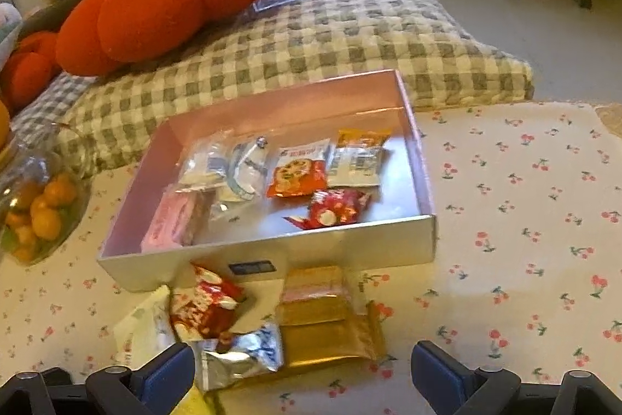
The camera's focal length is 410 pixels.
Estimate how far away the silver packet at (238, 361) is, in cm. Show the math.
Real size ≈ 2.8 cm
Opposite edges: (232, 334), (243, 379)
Size in pixels = √((243 − 232)² + (379 − 334)²) = 46 px
Distance from the camera = focal length × real size / size in pixels = 410 × 2.8 / 46 = 25.0 cm
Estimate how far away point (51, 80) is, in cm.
66.8
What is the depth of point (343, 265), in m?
0.275
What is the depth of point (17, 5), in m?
1.020
